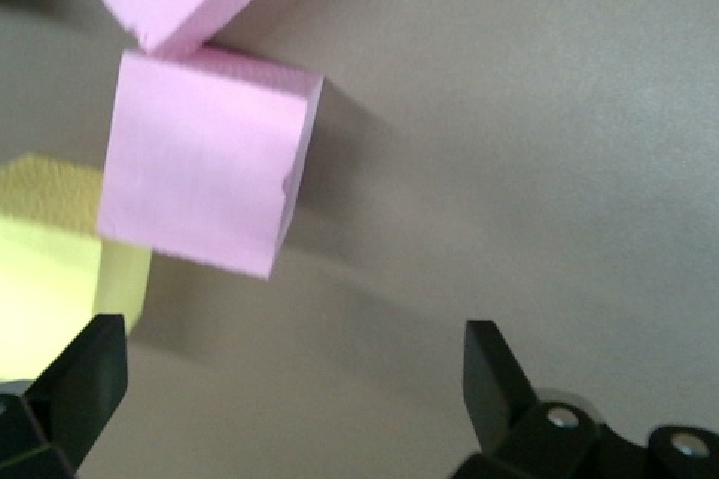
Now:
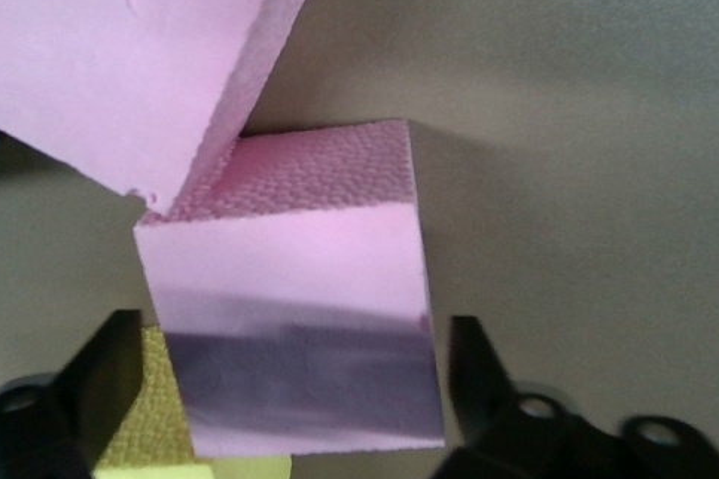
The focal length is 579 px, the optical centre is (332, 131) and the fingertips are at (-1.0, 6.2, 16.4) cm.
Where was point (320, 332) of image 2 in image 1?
[215, 170]
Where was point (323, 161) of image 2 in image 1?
[259, 70]
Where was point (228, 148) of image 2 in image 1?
[199, 41]
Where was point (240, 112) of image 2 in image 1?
[216, 18]
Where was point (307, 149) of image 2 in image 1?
[250, 63]
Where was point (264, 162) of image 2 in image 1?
[218, 59]
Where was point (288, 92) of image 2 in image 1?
[251, 26]
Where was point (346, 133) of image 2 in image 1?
[279, 66]
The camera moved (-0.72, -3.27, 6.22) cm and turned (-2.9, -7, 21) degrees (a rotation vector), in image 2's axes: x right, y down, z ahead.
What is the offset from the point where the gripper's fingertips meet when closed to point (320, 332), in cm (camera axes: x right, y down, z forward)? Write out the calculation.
Same point in image 1: (215, 170)
Lens distortion: small
Corrected for the turn = (215, 170) rotated by (2.9, 7, -21) degrees = (302, 167)
Shift in y = 167 - 332 = -165 px
Pixels from centre = 167 - 131 = 36 px
Depth = (focal length · move down - pixels from centre · move ahead) / shift = (579 · (-3.27) - 36 · 6.22) / (-165) = (-1893.33 - 223.92) / (-165) = -2117.25 / (-165) = 12.8 cm
Right of the camera = (x - centre x) · depth / focal length = (320 - 332) · 12.8 / 579 = -0.3 cm
Down from the camera = (y - centre y) · depth / focal length = (332 - 131) · 12.8 / 579 = 4.4 cm
Offset = (right, down, depth) - fingertips = (-0.3, 4.4, 12.8) - (-1.0, 6.2, 16.4) = (0.7, -1.8, -3.6) cm
Is that point where the fingertips would close? no
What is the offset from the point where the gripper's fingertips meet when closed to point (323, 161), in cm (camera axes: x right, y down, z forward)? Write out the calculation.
Same point in image 1: (259, 70)
Lens distortion: small
Corrected for the turn = (259, 70) rotated by (2.9, 7, -21) degrees = (306, 59)
Shift in y = 59 - 161 = -102 px
Pixels from centre = 59 - 131 = -72 px
Depth = (focal length · move down - pixels from centre · move ahead) / shift = (579 · (-3.27) - (-72) · 6.22) / (-102) = (-1893.33 - (-447.84)) / (-102) = -1445.49 / (-102) = 14.2 cm
Right of the camera = (x - centre x) · depth / focal length = (323 - 332) · 14.2 / 579 = -0.2 cm
Down from the camera = (y - centre y) · depth / focal length = (161 - 131) · 14.2 / 579 = 0.7 cm
Offset = (right, down, depth) - fingertips = (-0.2, 0.7, 14.2) - (-1.0, 6.2, 16.4) = (0.8, -5.5, -2.2) cm
Is that point where the fingertips would close? no
